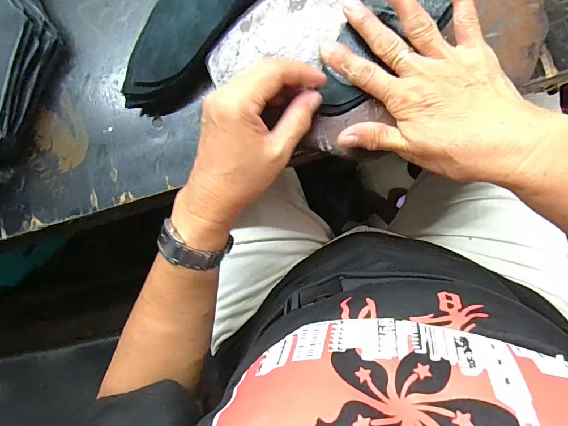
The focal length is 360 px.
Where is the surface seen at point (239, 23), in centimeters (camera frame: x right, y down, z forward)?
(-4.0, -16.8, 30.3)

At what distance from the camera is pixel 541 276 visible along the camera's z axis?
0.393 m

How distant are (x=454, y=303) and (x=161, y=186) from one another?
0.261m

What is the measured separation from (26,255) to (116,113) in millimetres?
649

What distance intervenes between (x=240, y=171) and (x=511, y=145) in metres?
0.176

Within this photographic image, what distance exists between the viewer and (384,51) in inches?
10.54

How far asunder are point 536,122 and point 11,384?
0.816 meters

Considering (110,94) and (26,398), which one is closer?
(110,94)

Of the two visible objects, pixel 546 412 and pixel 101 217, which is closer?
pixel 546 412

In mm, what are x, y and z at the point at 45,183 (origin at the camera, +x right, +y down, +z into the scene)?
(-234, -30, 339)

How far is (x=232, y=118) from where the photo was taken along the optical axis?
0.238 metres

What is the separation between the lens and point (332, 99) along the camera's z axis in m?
0.294

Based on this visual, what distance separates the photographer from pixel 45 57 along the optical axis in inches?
12.48

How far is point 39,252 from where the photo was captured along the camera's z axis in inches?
32.78

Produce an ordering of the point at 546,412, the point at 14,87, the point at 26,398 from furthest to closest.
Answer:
the point at 26,398
the point at 14,87
the point at 546,412

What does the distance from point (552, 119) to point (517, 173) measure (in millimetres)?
39

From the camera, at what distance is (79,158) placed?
34.0 cm

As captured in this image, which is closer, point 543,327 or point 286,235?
point 543,327

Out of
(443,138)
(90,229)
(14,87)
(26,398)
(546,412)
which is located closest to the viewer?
(546,412)

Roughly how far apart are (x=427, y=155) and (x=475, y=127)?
0.116ft

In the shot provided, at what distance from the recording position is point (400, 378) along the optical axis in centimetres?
20.2

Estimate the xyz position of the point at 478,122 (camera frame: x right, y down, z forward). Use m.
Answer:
(0.128, -0.061, 0.237)

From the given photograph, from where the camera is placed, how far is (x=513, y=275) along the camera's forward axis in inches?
15.62
